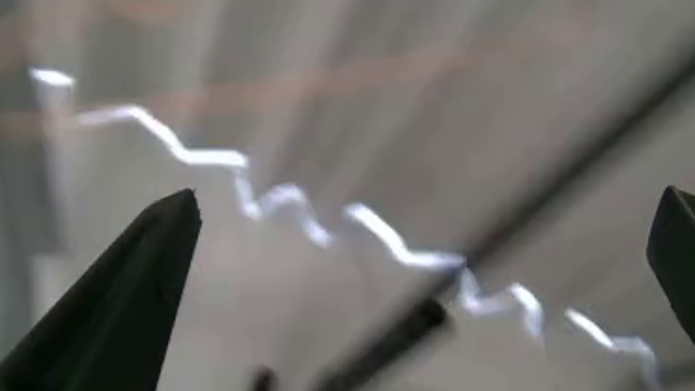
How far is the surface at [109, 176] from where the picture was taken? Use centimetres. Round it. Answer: ~124 centimetres
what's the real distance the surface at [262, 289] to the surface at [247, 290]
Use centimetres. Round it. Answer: ~3 centimetres
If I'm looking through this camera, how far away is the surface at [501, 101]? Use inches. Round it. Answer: ~41 inches
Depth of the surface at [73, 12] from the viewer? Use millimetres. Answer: ~1125 millimetres
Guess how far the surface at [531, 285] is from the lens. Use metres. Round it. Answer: ~1.40 metres
